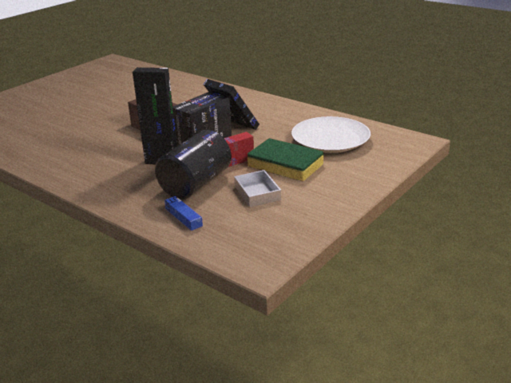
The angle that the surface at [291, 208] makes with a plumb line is 90°.
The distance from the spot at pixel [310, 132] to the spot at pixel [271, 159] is 0.16m.
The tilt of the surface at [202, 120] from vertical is 0°.
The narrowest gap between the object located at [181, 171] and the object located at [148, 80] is 0.03m.
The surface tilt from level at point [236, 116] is 56°.
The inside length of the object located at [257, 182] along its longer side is 0.06m.
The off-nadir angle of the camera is 60°.
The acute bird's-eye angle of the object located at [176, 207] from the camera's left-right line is 54°.
